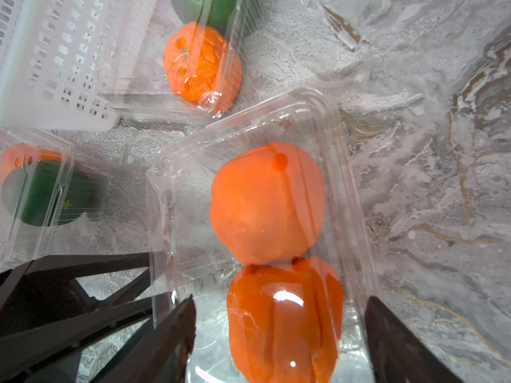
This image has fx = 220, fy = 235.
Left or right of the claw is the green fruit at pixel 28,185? Left, that's it.
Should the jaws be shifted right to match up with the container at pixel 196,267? no
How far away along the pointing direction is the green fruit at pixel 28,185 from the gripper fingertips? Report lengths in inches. Roughly 4.5 in ahead of the tips.
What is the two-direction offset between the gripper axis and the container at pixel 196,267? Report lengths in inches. Shift 3.1 in left and 2.7 in down.
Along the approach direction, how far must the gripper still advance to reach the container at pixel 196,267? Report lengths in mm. 91 mm ahead.
